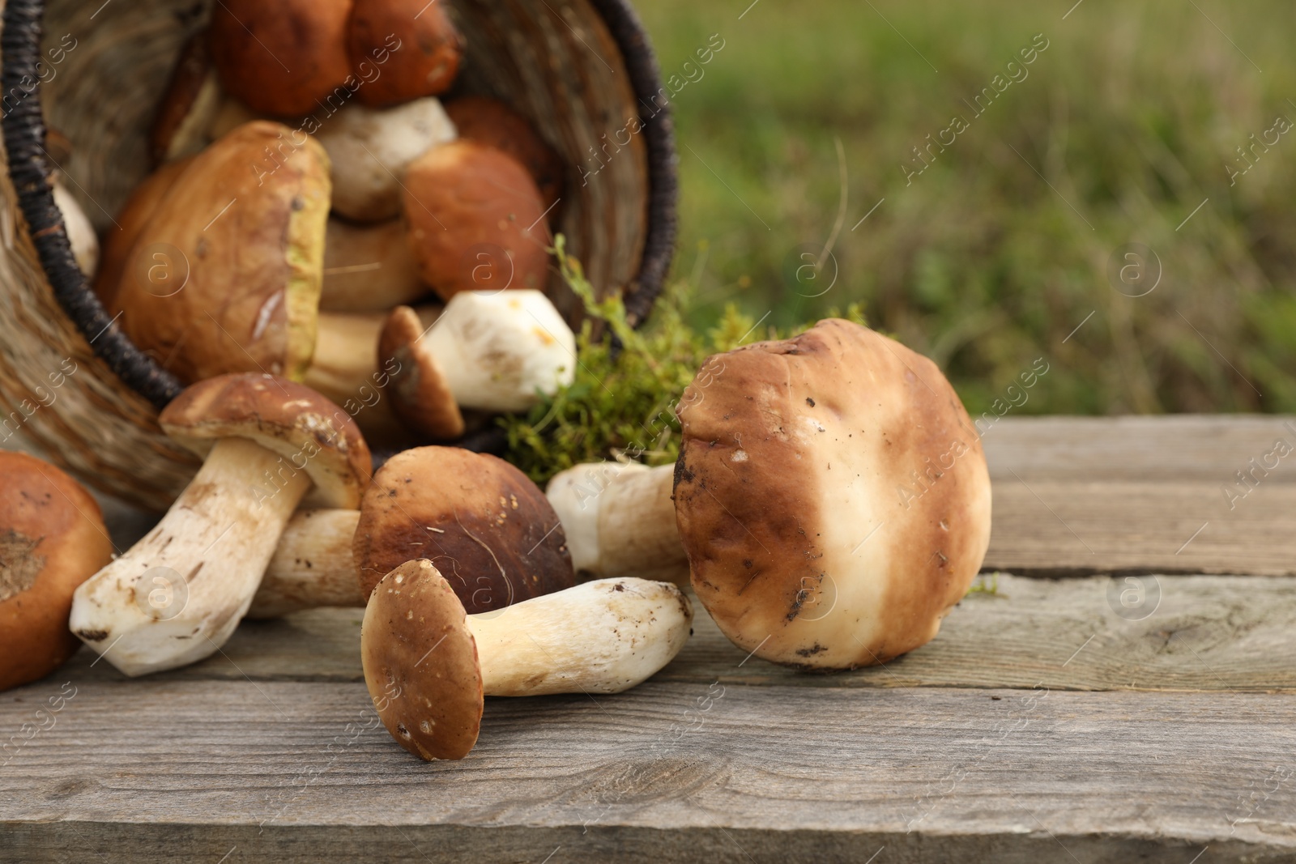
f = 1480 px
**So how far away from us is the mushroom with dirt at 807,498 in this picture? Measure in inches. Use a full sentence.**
From the viewpoint of this photo, the mushroom with dirt at 807,498 is 14.9 inches away.

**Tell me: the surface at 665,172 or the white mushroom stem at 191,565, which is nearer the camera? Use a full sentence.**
Checking the surface at 665,172 against the white mushroom stem at 191,565, the one with less depth is the white mushroom stem at 191,565.

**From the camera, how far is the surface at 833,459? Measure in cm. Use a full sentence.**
The distance between the lens and the surface at 833,459 is 38.3 centimeters.

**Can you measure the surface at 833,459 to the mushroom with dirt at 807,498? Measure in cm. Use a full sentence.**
The surface at 833,459 and the mushroom with dirt at 807,498 sit about 1.3 centimeters from each other.

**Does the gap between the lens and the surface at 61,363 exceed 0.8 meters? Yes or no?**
No.

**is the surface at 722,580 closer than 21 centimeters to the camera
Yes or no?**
No.

